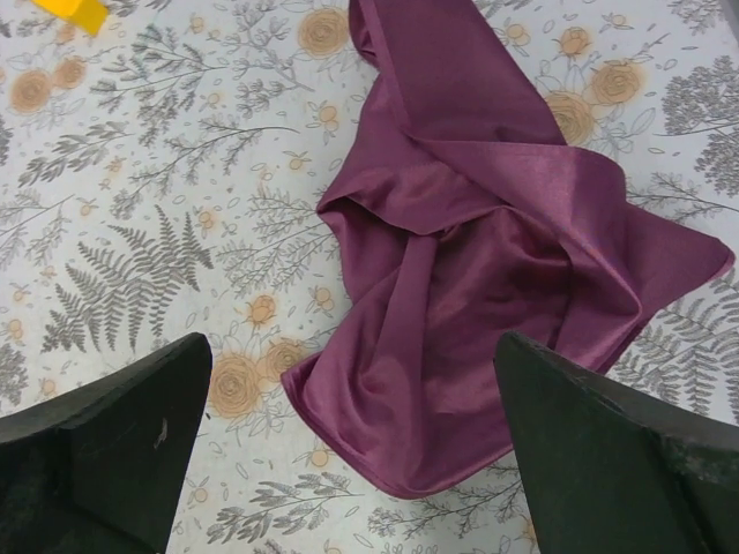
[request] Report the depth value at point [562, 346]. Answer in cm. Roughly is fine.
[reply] 26
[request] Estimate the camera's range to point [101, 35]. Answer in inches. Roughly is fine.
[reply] 16
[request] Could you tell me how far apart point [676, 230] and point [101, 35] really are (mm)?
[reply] 451
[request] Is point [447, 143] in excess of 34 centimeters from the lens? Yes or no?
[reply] No
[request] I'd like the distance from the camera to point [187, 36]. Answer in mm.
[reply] 393
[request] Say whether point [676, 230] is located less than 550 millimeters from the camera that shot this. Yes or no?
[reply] Yes
